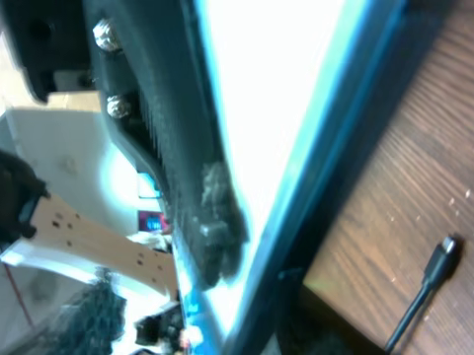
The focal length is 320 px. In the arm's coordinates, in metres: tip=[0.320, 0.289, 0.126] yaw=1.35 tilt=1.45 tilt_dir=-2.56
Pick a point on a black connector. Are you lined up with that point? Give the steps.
Black connector: pixel (440, 267)
Where the gripper would land if lowered vertically: right of the image
Error right in the image ≈ -0.060 m
Error up in the image ≈ 0.012 m
Image right, in the arm's axes = (cos(yaw), sin(yaw)) = (cos(1.35), sin(1.35)) = (0.219, 0.976)
Image up, in the arm's axes = (-sin(yaw), cos(yaw)) = (-0.976, 0.219)
Move = error right × image right + error up × image up = -0.060 × (0.219, 0.976) + 0.012 × (-0.976, 0.219) = (-0.025, -0.056) m
Target = tip + move = (0.320, 0.289) + (-0.025, -0.056) = (0.295, 0.233) m
Distance to move = √((-0.025)² + (-0.056)²) = 0.061 m
Lined up (within 0.02 m)? 0.061 ≥ 0.02, so no
